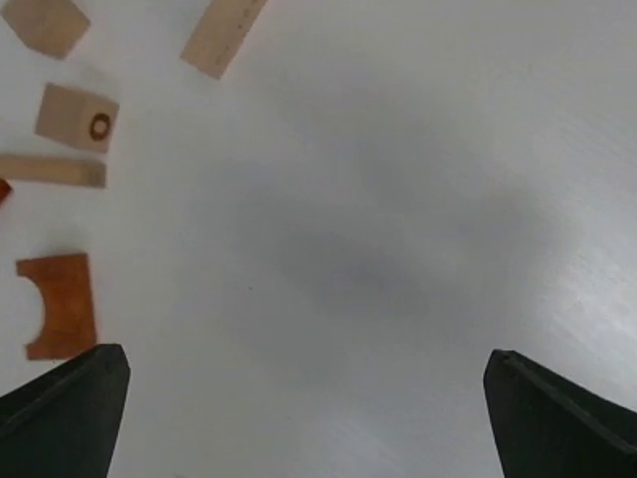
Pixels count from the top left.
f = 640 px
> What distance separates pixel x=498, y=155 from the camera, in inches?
13
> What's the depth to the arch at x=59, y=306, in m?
0.38
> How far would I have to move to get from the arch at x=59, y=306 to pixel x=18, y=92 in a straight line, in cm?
14
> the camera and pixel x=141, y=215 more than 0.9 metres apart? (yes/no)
No
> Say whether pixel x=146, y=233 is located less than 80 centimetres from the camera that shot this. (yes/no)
Yes
